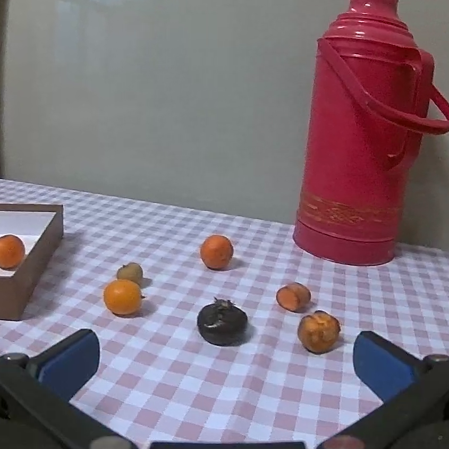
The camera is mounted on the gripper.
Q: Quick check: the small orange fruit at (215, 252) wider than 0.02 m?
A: yes
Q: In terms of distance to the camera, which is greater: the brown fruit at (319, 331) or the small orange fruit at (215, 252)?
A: small orange fruit
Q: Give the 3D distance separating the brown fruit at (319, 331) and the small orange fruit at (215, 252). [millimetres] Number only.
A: 170
